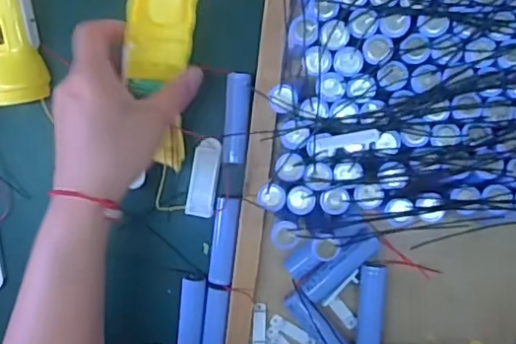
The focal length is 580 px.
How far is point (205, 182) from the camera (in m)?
0.433
